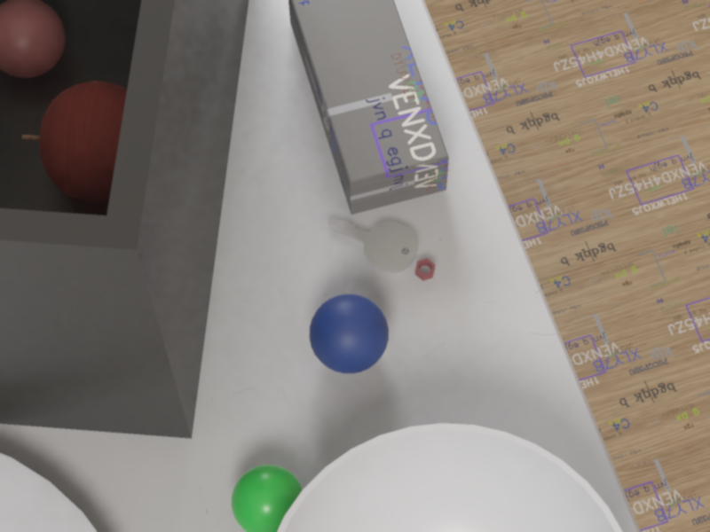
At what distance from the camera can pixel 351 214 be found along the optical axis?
3.040ft

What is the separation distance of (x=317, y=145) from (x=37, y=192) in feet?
0.49

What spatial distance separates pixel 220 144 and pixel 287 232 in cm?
5.9

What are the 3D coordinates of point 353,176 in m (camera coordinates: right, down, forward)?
(-0.001, -0.045, 0.894)

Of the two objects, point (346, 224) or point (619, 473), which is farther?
point (619, 473)

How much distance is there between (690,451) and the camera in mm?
1671

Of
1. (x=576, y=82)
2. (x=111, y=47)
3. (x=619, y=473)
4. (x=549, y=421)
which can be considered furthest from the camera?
(x=576, y=82)

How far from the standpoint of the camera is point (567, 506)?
81.6cm

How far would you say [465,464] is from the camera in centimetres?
83.0

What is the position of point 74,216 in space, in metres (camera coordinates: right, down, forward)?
(-0.109, -0.019, 0.683)

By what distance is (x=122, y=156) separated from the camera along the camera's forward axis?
0.69 m

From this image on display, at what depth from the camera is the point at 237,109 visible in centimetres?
95.5

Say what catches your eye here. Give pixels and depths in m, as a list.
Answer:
- ball (264, 497): 0.827 m
- box (370, 100): 0.913 m

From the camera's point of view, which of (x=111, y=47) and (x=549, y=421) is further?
(x=111, y=47)

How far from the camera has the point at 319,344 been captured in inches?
34.06

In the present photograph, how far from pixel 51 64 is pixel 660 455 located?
0.90 metres

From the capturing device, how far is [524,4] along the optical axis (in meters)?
1.88

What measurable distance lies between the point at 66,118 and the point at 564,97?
1024mm
